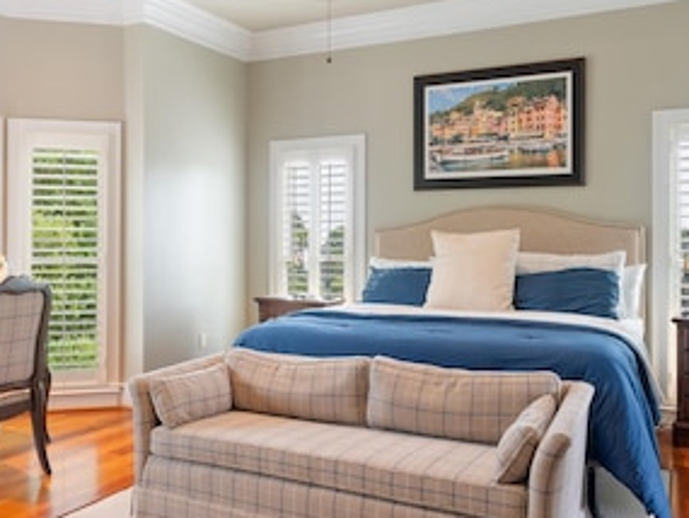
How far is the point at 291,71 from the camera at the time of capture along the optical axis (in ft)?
20.4

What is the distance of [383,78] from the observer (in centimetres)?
590

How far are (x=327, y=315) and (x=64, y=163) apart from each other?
2361 mm

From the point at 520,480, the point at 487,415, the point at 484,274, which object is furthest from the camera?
the point at 484,274

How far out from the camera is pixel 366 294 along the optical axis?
5.16 metres

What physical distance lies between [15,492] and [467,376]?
2.32 m

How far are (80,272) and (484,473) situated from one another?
3.60m

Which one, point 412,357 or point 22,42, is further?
point 22,42

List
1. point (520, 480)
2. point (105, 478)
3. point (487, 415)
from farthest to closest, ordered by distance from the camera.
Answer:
point (105, 478), point (487, 415), point (520, 480)

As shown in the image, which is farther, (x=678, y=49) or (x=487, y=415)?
(x=678, y=49)

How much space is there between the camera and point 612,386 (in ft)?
10.3

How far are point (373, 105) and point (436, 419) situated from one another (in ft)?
11.4

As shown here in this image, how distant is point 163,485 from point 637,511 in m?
2.22

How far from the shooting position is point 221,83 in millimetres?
6038

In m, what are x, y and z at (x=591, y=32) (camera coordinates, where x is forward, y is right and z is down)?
(5.27, 1.74, -1.62)

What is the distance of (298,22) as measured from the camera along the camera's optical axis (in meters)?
5.99

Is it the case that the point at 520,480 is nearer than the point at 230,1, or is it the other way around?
the point at 520,480

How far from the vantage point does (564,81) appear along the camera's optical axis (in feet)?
17.4

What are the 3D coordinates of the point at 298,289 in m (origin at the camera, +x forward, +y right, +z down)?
(6.18, -0.42, 0.25)

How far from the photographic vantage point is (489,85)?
5.53 m

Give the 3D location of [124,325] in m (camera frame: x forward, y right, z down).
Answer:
(5.32, -1.67, 0.50)

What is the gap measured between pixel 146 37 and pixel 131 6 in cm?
25

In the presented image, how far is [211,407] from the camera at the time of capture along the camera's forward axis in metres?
3.31
